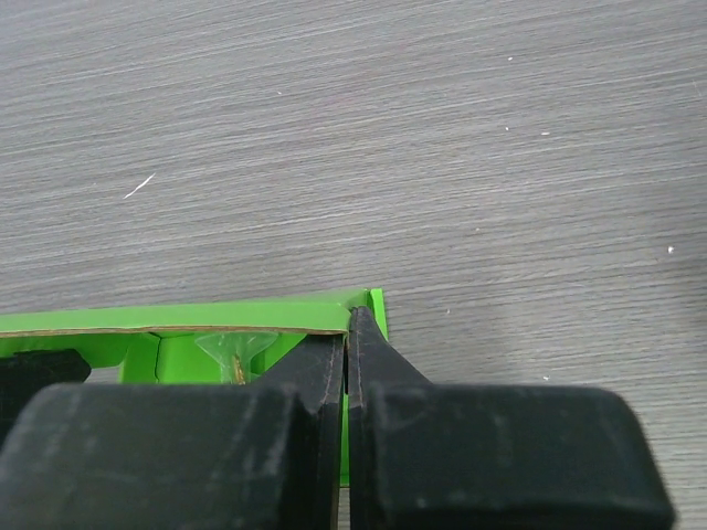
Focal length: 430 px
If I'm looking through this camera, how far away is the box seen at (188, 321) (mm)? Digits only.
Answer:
114
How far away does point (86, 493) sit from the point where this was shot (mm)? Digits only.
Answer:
30
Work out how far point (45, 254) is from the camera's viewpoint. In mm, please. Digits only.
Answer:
272
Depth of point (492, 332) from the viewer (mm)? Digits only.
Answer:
208
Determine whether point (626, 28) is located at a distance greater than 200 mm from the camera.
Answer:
Yes.
